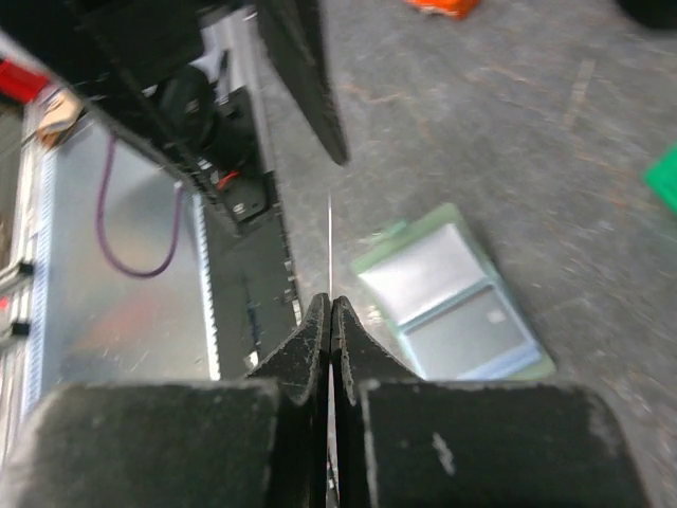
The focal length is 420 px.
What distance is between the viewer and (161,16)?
0.504 ft

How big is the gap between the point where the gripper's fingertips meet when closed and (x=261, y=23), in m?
0.120

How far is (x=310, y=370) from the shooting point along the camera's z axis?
0.269ft

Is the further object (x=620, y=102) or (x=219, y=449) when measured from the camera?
(x=620, y=102)

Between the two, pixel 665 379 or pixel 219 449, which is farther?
pixel 665 379

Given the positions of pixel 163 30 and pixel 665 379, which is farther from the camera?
pixel 665 379

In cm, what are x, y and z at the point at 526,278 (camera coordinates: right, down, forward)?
(15.5, 1.9, 33.8)

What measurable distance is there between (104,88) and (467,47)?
39.3cm

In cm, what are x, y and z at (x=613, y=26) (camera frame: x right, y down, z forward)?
(24.0, -19.9, 35.7)

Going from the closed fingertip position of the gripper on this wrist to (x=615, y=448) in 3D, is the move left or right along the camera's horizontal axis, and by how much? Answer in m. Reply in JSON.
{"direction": "right", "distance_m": 0.023}

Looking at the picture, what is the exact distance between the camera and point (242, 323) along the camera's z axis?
18.28 inches

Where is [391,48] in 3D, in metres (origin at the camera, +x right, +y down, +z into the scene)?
(0.063, -0.235, 0.468)

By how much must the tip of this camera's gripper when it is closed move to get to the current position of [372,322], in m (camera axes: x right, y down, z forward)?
(0.036, 0.046, 0.244)

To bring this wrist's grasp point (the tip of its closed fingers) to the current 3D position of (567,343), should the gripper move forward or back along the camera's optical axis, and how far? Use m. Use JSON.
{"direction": "forward", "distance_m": 0.163}

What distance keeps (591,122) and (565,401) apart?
0.388 metres

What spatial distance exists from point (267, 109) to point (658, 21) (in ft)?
1.339

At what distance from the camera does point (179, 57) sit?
17.8cm

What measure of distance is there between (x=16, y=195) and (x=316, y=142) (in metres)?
0.721

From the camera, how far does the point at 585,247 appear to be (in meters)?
0.323

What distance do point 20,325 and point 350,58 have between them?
2.168 feet

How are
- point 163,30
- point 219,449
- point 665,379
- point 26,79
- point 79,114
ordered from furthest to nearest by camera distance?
point 26,79 → point 79,114 → point 665,379 → point 163,30 → point 219,449

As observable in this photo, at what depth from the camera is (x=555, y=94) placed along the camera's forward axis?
36.5 centimetres

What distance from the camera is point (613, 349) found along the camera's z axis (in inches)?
11.71

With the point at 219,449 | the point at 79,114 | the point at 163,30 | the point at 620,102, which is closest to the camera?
the point at 219,449

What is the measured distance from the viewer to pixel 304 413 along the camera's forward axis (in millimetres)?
43

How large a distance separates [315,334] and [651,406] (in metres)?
0.292

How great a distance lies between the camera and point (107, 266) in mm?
618
